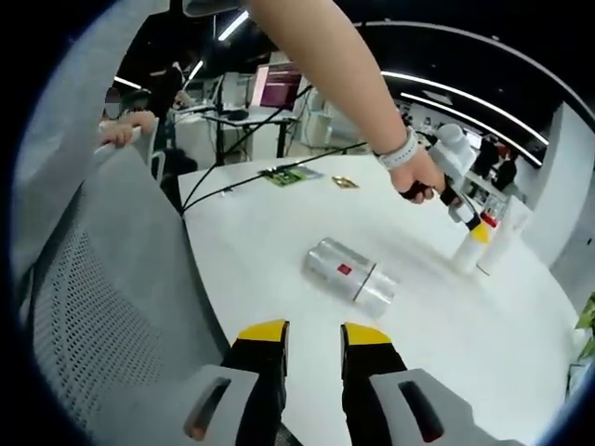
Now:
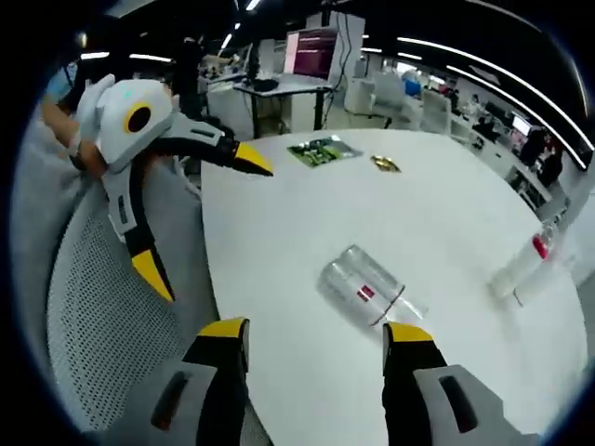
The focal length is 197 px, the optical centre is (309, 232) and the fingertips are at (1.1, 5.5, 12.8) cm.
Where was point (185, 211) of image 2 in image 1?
[169, 224]
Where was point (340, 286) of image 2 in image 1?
[320, 268]
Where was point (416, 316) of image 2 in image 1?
[391, 285]
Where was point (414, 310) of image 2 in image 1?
[388, 281]
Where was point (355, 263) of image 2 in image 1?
[330, 250]
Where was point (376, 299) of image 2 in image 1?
[353, 274]
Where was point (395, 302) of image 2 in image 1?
[371, 275]
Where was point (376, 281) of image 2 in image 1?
[351, 261]
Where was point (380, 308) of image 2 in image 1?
[358, 281]
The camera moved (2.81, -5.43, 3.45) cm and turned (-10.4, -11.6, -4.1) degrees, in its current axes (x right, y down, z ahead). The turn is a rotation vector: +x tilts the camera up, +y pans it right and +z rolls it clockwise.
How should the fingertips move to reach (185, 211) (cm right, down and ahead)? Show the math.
In image 1: (169, 224)
Lens distortion: too large to triangulate
Depth ≈ 26.0 cm
Right of the camera ≈ -19.2 cm
Down from the camera ≈ -3.3 cm
From the fingertips = (right, down, depth) − fingertips = (-19.2, -3.3, 26.0) − (1.1, 5.5, 12.8) = (-20.3, -8.8, 13.2) cm
Is that point where the fingertips would close? no
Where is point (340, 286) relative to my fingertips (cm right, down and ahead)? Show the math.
In image 1: (320, 268)
Lens distortion: small
With the camera's turn undone = (320, 268) rotated by (10.4, 11.6, 4.1) degrees = (359, 234)
Disparity in y = 234 − 286 = -52 px
Pixels from centre = 234 − 232 = 2 px
Depth = (focal length × move down − pixels from centre × move ahead) / disparity = (197 × (-5.43) − 2 × 3.45) / (-52) = (-1069.71 − 6.9) / (-52) = -1076.61 / (-52) = 20.7 cm
Right of the camera ≈ 3.4 cm
Down from the camera ≈ 5.9 cm
From the fingertips = (right, down, depth) − fingertips = (3.4, 5.9, 20.7) − (1.1, 5.5, 12.8) = (2.3, 0.4, 7.9) cm
Is that point where the fingertips would close? no
